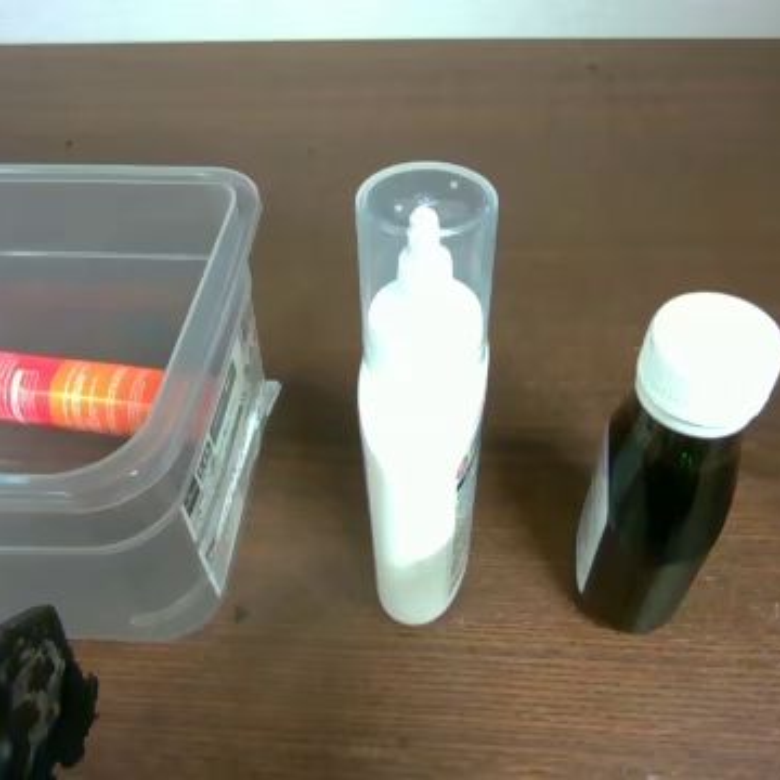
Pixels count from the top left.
The white spray bottle seen at (427, 202) measures 29 mm across.
The breadth of the dark green bottle seen at (711, 356) is about 34 mm.
The dark green bottle seen at (711, 356) sits 154 mm from the camera.
